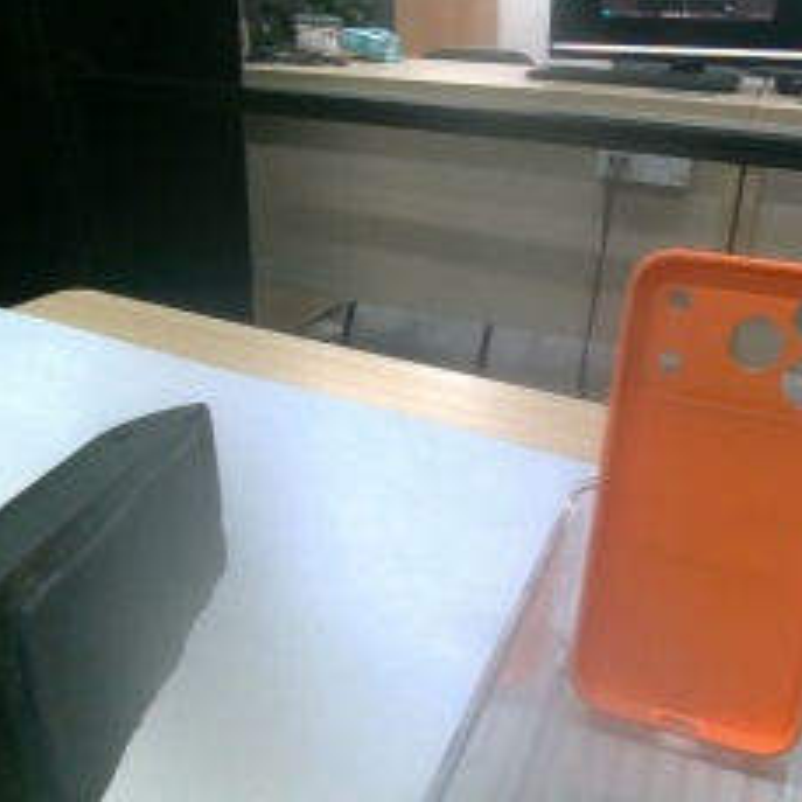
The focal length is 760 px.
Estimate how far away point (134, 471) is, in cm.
7.5
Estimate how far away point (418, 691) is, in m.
0.263
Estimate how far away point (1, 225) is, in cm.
132.2
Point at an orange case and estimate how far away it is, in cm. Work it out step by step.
Position in the image: (730, 443)
Edge pixels: (676, 730), (765, 259)
Span in the image = √((765 - 676)² + (730 - 259)²) = 479 px
Real span ≈ 15.4 cm
Distance = focal length × real span / span in the image = 760 × 15.4 / 479 = 24.4 cm
